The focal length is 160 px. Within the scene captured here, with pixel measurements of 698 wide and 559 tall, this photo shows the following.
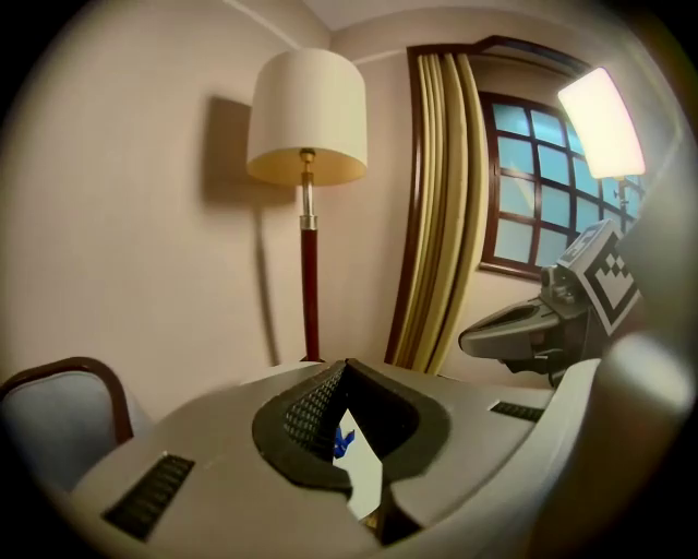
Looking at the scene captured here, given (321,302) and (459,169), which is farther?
(321,302)

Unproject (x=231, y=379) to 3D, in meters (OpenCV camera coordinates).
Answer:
(-0.576, 0.522, 0.657)

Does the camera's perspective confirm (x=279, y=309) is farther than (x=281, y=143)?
Yes

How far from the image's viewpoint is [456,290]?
0.67m

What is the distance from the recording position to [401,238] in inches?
29.47

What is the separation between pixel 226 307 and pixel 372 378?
2.470ft

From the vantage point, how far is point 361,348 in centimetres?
99.1

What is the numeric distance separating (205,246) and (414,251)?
34.29 inches

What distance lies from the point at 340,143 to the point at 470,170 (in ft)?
1.98

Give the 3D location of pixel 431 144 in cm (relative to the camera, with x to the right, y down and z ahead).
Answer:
(40.2, -61.9, 60.2)

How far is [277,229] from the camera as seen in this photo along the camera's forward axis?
78.1 cm

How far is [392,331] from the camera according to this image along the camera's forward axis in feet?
2.78

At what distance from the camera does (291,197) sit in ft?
2.65

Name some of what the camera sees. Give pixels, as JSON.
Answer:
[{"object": "blue wrapper", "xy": [344, 440]}]

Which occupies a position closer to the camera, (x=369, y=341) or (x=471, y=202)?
(x=471, y=202)

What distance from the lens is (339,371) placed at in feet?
0.31

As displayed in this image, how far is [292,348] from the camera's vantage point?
1056 mm

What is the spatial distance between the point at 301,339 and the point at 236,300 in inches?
23.77
